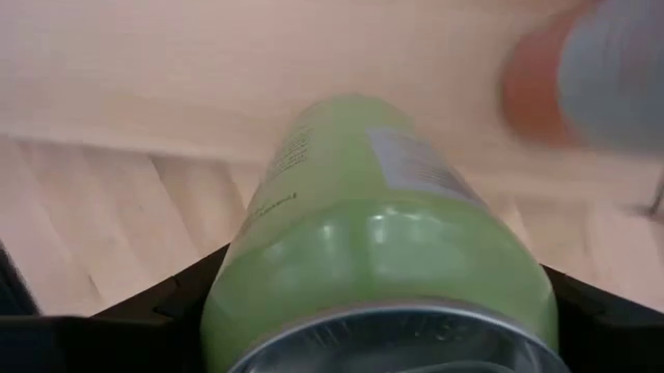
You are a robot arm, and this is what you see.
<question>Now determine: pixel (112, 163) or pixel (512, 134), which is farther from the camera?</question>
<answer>Pixel (112, 163) is the more distant one.</answer>
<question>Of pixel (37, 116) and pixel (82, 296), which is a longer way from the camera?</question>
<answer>That's pixel (82, 296).</answer>
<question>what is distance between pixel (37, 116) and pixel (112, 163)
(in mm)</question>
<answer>About 53 millimetres apart.</answer>
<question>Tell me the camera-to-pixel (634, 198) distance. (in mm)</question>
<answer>The depth is 190 millimetres.</answer>
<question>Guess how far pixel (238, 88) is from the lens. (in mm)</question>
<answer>Estimated at 195 millimetres.</answer>
